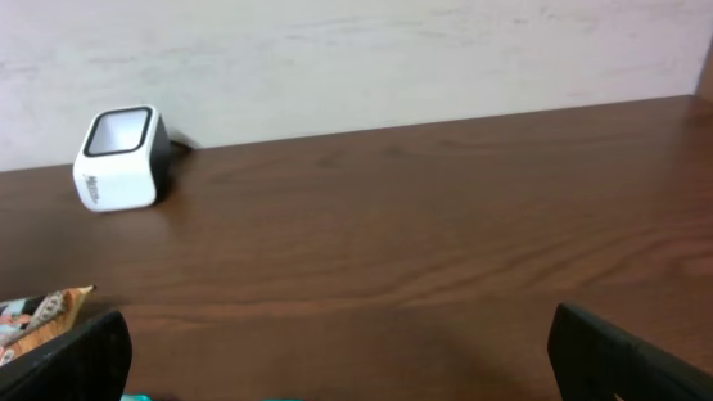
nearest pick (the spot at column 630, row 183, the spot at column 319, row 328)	The spot at column 319, row 328.
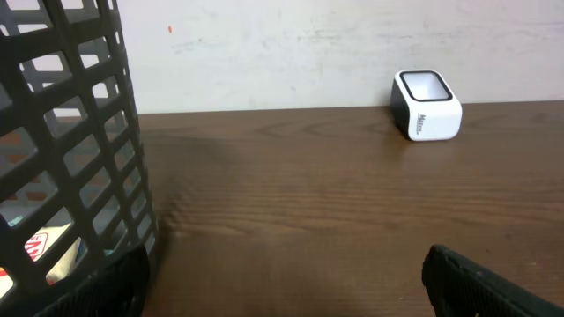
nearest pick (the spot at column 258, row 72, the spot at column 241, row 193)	The spot at column 241, row 193.
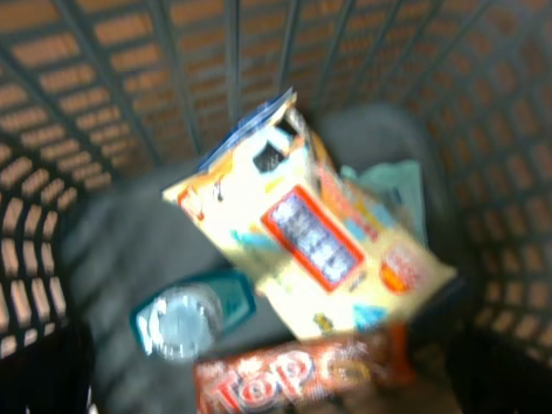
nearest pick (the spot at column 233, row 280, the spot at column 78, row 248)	The spot at column 233, row 280.
